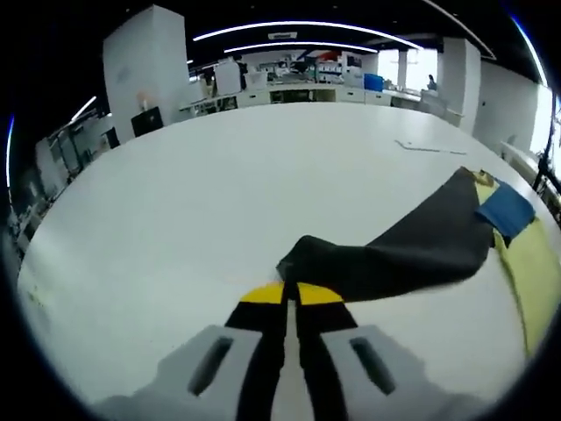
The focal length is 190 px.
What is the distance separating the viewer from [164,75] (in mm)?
1469

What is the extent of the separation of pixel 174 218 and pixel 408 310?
0.899 ft

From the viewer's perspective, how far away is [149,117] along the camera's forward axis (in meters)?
1.489

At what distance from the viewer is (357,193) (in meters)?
0.227

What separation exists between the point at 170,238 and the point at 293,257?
14.8 centimetres

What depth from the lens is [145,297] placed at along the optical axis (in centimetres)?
12.4

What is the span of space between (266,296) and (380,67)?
6989mm

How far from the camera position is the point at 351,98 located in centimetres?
192.9

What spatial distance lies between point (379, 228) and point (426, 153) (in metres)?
0.310

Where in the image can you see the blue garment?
[506, 209]

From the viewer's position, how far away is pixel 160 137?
0.612 m

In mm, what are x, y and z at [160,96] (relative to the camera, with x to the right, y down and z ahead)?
(-1509, -1304, 1499)

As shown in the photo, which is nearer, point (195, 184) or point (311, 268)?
point (311, 268)

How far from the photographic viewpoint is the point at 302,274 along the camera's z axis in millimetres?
132

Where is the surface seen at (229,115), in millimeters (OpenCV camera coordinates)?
(-253, -388, 692)

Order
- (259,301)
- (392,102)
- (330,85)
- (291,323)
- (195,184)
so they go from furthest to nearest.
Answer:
(392,102), (330,85), (195,184), (291,323), (259,301)

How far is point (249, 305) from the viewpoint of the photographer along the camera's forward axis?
8.2 centimetres

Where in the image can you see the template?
[536,272]

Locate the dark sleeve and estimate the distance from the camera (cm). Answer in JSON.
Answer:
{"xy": [394, 250], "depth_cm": 14.8}

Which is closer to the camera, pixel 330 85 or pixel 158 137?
pixel 158 137
